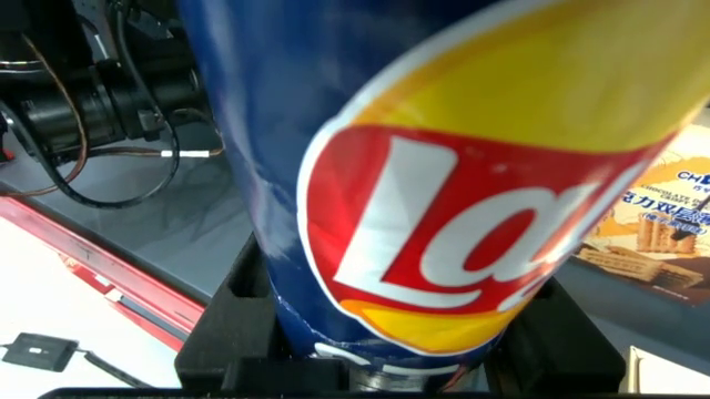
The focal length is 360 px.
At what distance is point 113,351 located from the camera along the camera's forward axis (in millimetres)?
1297

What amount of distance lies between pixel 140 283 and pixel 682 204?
42.7cm

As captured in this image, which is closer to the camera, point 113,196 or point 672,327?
point 672,327

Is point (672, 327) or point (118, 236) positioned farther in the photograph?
point (118, 236)

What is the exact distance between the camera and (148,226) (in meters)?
0.382

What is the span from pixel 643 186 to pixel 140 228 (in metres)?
0.428

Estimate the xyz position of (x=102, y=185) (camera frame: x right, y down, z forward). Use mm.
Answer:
(-284, -18, 422)

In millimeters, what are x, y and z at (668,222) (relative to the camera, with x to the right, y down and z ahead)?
(197, 13, 221)

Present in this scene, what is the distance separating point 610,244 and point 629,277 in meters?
0.042

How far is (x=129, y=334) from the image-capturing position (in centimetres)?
132.7

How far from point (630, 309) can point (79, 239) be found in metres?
0.515

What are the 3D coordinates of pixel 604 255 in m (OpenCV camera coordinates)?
(0.193, 0.041, 0.271)

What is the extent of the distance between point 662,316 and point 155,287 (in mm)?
432

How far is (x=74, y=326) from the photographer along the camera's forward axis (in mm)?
1359

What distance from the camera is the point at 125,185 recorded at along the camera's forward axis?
1.379ft

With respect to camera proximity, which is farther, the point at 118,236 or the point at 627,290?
the point at 118,236

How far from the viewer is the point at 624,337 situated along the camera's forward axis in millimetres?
273

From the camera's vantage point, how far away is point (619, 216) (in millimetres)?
236

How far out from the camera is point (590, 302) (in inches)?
11.41

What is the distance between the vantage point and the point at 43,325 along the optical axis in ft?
4.497

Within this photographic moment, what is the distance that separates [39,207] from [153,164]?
0.125 m
